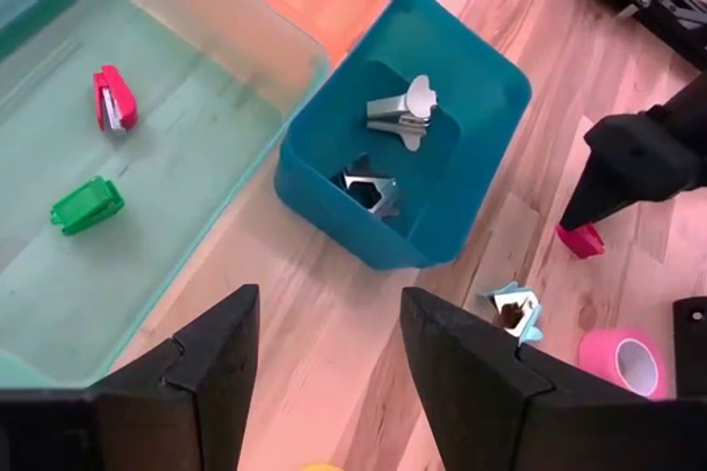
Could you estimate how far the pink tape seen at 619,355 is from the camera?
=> Around 33.1 cm.
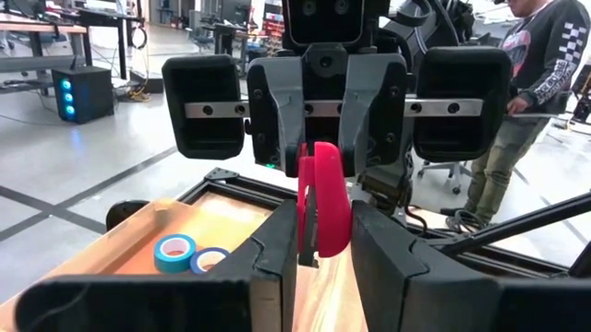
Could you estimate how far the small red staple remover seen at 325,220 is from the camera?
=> Around 10.1 cm.
